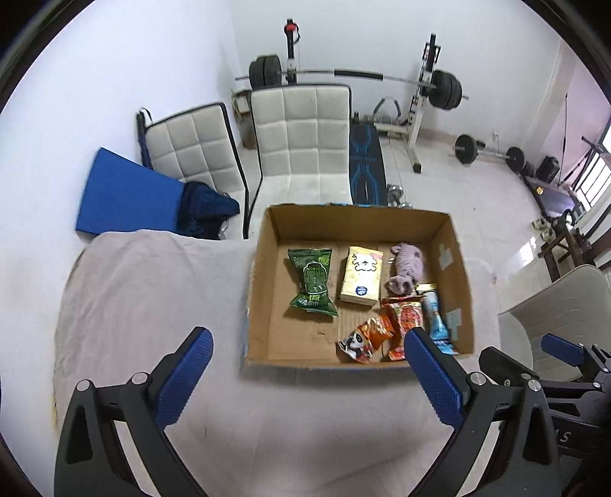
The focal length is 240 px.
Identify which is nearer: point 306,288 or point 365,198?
point 306,288

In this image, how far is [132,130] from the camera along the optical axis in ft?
2.02

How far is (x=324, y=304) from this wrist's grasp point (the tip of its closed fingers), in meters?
0.24

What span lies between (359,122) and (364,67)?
18.23 inches

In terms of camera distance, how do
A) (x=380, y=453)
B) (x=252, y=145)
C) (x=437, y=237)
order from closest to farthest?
(x=380, y=453) → (x=437, y=237) → (x=252, y=145)

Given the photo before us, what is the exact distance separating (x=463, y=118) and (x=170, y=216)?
2.30m

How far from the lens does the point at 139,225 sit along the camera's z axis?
2.169ft

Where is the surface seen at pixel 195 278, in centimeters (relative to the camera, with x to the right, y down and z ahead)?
(-23.5, 4.3, 44.2)

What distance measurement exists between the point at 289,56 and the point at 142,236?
1.46 metres

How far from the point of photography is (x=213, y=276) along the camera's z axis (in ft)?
1.46

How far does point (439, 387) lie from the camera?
0.07 meters

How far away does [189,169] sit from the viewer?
85.4 cm

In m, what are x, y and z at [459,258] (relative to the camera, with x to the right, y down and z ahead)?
(0.246, 0.001, 0.327)

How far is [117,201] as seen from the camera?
0.57 m

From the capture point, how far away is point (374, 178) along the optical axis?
1.33m

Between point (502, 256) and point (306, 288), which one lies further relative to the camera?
point (502, 256)

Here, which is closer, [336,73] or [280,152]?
[280,152]

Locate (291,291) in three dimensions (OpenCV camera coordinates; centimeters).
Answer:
(-3.3, 6.1, 41.6)

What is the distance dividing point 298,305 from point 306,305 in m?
0.01

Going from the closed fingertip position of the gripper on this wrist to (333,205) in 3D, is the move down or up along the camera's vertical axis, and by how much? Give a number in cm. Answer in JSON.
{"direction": "up", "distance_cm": 11.8}

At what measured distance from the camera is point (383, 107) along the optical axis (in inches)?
61.17

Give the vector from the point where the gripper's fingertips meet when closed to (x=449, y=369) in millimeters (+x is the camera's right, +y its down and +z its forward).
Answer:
(53, 7, -61)

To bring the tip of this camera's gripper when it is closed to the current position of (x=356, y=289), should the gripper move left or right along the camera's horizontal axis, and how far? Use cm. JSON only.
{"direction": "right", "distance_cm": 7.7}

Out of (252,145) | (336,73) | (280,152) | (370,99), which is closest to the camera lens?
(280,152)

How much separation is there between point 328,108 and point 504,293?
4.629 ft

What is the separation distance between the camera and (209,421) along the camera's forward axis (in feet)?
1.00

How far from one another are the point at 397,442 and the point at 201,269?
0.50 meters
